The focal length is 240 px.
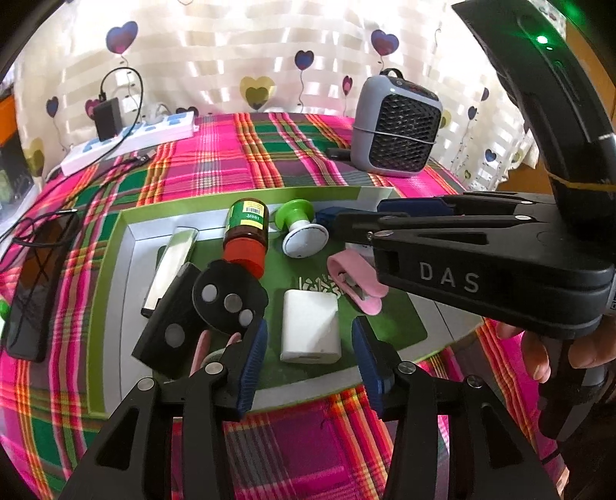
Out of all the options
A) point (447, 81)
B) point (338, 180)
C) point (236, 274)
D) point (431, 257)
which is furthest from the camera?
point (447, 81)

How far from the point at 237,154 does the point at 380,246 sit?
0.27 meters

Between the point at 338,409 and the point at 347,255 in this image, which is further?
the point at 347,255

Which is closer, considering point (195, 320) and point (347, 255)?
point (195, 320)

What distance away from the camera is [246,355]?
0.279ft

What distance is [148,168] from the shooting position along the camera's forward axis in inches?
9.18

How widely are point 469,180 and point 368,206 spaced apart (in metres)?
0.79

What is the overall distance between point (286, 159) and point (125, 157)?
247 mm

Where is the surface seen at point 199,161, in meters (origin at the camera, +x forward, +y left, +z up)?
(0.253, 0.133, 0.124)

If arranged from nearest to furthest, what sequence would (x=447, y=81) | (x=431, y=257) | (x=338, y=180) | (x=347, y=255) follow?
(x=431, y=257), (x=347, y=255), (x=338, y=180), (x=447, y=81)

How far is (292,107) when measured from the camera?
0.41m

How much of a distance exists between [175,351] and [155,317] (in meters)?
0.02

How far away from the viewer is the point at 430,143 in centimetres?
24.8

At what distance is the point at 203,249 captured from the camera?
16.9cm

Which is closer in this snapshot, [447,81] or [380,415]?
[380,415]

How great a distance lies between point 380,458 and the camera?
0.322ft

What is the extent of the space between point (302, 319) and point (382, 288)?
0.05m

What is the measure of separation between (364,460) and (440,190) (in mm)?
350

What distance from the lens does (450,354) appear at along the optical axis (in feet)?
0.48

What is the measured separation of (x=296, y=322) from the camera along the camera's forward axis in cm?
12.6

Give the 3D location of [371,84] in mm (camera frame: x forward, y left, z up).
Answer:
(200, -70, 195)

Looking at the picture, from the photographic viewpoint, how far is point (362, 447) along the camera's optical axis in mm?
103

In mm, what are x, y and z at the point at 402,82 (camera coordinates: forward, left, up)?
(196, -107, 203)
